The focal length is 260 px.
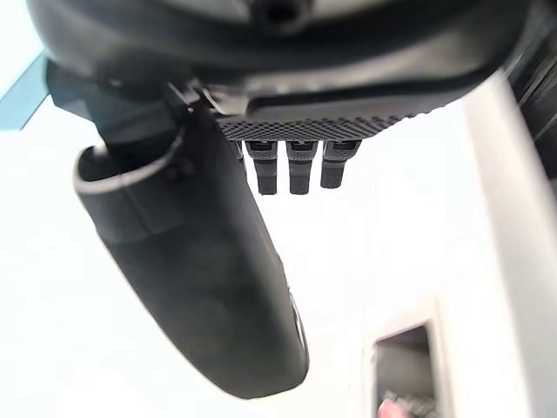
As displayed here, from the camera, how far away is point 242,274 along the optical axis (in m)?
0.06

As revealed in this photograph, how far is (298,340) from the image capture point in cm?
8.4

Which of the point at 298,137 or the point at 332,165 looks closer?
the point at 298,137

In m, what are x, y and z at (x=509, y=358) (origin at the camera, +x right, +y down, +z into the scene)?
(0.163, 0.105, 0.186)

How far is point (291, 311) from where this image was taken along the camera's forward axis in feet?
0.26

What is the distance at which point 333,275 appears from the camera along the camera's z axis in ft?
2.21

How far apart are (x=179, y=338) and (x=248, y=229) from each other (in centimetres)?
3.3

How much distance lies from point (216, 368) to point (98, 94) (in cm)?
7.1

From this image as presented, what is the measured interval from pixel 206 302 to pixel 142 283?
0.048 feet

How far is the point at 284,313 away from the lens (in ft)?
0.24

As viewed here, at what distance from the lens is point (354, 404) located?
1.790 ft

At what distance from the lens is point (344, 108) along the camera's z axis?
2.37 inches

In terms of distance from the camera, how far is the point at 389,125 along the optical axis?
0.234ft

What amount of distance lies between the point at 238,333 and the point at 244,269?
0.77 inches

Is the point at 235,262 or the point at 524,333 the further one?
the point at 524,333

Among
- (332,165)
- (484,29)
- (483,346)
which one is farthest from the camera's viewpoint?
(483,346)

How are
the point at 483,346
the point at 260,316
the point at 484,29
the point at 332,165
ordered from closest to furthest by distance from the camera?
the point at 484,29 → the point at 260,316 → the point at 332,165 → the point at 483,346

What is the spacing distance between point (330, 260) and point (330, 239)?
0.06 meters

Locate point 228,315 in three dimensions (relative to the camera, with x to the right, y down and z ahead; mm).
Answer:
(-13, 26, 65)

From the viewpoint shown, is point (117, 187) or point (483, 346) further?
point (483, 346)

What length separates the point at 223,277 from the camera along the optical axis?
0.06 m

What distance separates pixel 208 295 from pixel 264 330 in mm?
20

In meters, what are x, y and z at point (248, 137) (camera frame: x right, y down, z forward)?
(-0.011, -0.024, 0.084)
